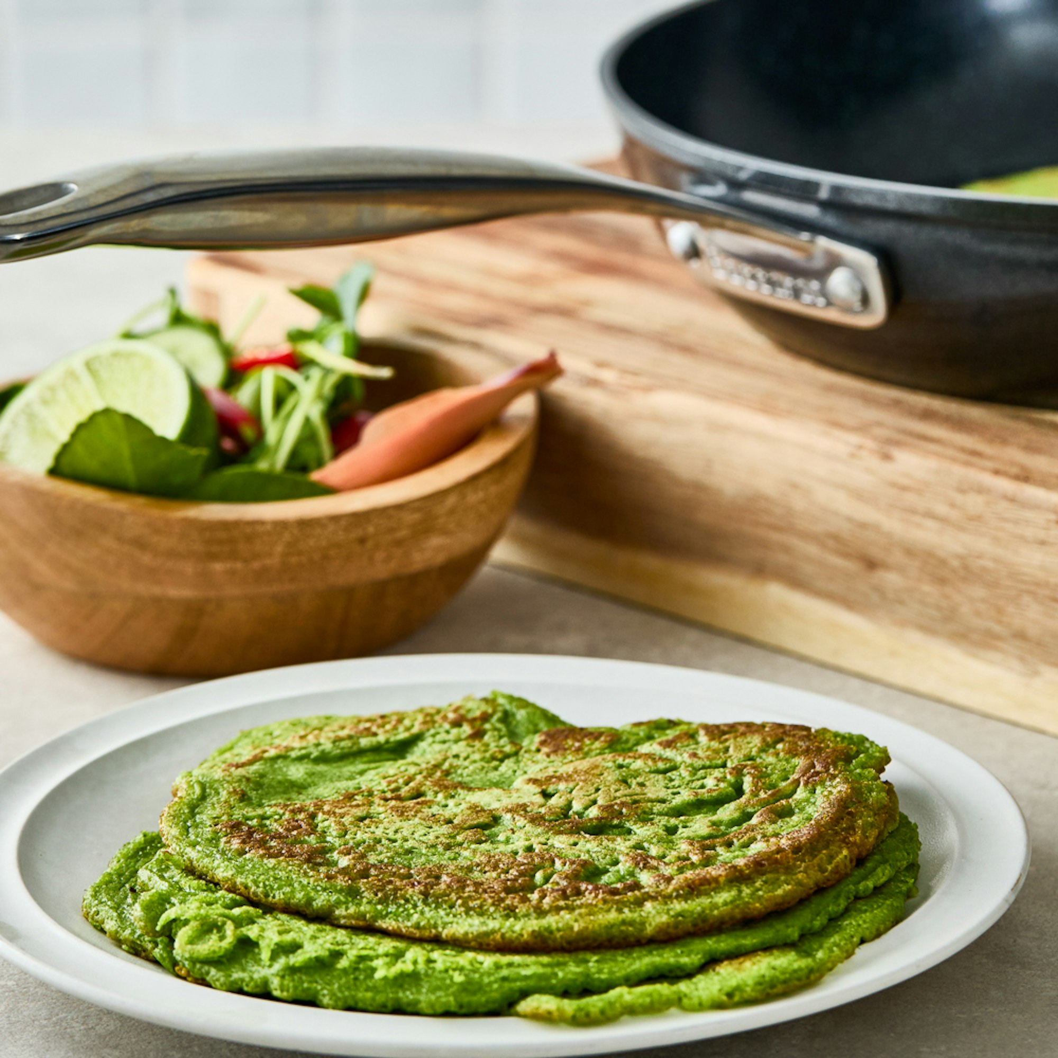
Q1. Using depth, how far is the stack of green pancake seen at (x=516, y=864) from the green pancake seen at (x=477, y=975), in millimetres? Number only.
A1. 35

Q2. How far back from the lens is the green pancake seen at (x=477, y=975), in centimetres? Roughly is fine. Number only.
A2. 50

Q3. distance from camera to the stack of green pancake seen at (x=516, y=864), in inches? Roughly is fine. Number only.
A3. 21

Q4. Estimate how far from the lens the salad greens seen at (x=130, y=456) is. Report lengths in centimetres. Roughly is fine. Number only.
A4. 67

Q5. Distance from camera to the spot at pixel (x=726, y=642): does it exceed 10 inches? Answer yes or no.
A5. yes

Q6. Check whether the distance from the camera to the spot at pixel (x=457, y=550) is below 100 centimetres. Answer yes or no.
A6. yes

